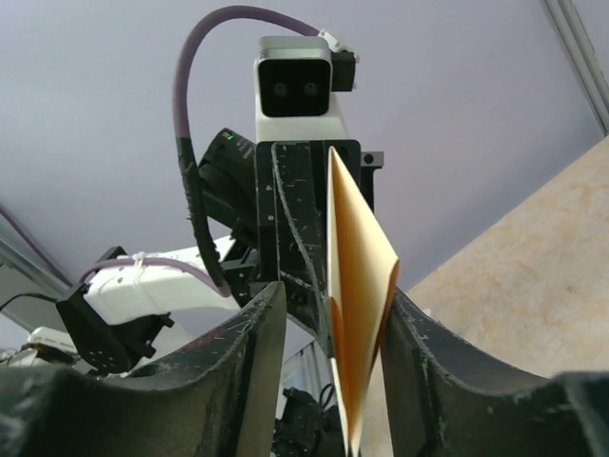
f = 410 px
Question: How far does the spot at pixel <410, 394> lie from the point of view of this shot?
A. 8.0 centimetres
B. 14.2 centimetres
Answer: A

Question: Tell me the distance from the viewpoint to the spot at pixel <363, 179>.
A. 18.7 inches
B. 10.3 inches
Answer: B

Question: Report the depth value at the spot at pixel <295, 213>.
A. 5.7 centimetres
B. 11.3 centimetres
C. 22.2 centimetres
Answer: C

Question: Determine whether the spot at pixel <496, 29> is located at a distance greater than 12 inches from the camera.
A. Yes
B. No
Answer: A

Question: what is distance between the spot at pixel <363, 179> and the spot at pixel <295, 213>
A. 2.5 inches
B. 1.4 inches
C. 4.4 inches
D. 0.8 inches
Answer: A

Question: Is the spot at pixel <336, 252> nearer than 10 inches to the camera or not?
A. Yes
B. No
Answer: A

